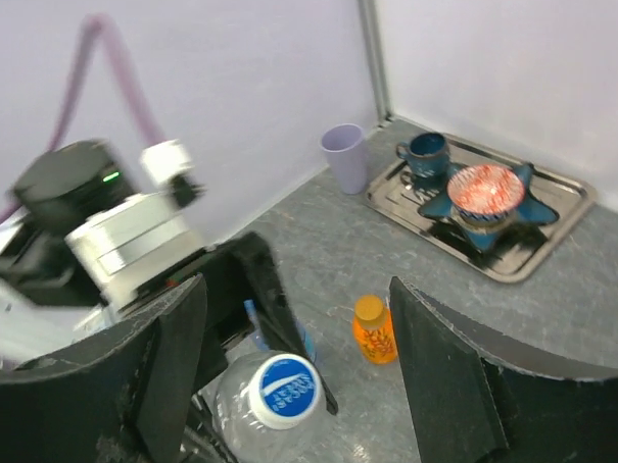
Of the surface at (217, 418) and the surface at (309, 283), is the latter farther from the camera? Answer: Yep.
Can you tell how far the surface at (573, 133) is from the camera? No need to be exact. Answer: Estimated at 0.67 meters.
Which is nearer in depth, the surface at (553, 24) or the surface at (311, 108)? Answer: Closer: the surface at (553, 24)
Need depth of the surface at (227, 283) from the camera. No need to be exact. Answer: Roughly 0.25 meters from the viewpoint.
From this vantage point, how far off is the surface at (124, 263)? No need to be exact. Answer: The depth is 0.18 meters.
what's the real distance the surface at (553, 24) to the surface at (309, 283)
No need to be exact. Answer: Looks like 0.56 meters.
